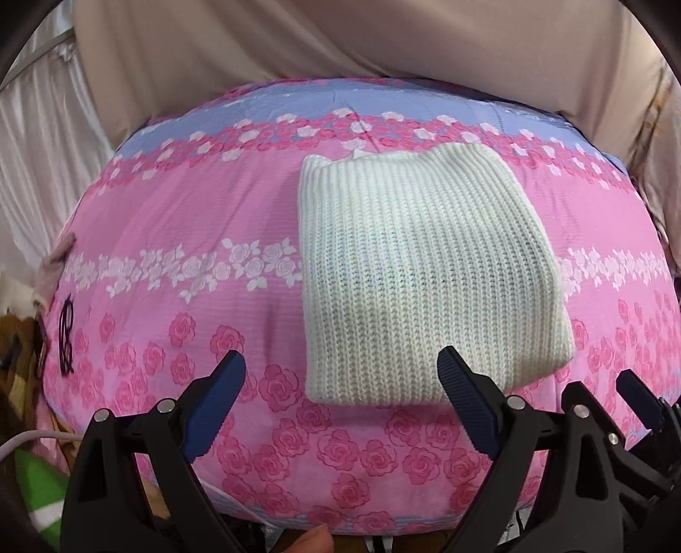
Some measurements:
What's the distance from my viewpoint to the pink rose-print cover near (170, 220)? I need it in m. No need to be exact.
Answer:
0.29 m
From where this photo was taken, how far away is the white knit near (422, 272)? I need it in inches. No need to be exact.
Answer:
7 in
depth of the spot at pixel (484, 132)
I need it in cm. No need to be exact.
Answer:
37 cm
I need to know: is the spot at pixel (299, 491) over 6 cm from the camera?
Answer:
yes
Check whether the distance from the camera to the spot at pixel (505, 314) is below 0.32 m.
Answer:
yes
